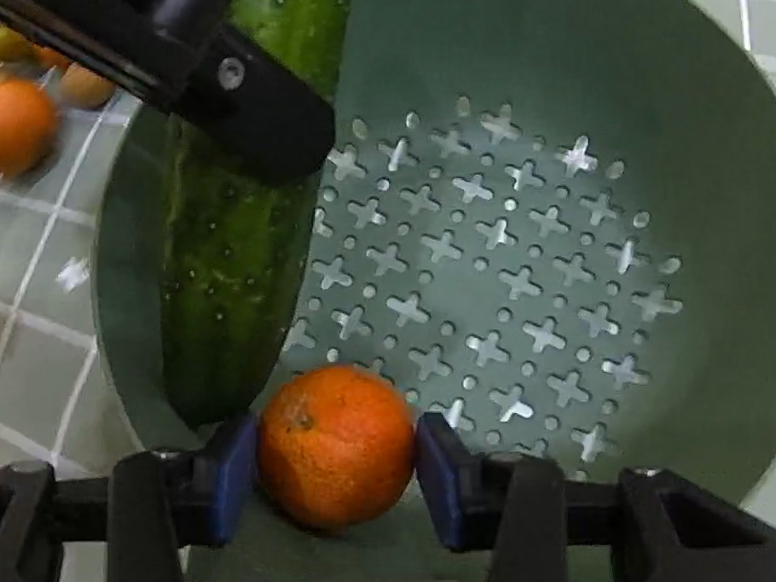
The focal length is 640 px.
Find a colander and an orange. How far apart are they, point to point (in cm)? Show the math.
Colander: at (572, 236), depth: about 21.5 cm
Orange: at (336, 433), depth: about 13.3 cm
Gap across the image: about 9.5 cm
Depth gap = 21.5 - 13.3 = 8.2 cm
Straight-line distance = sqrt(gap across the image^2 + depth gap^2) = sqrt(9.5^2 + 8.2^2) = 12.5 cm
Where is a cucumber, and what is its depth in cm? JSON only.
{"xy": [236, 236], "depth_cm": 13.1}
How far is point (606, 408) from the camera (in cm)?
19.5
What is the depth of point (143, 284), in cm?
17.9
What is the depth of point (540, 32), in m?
0.196
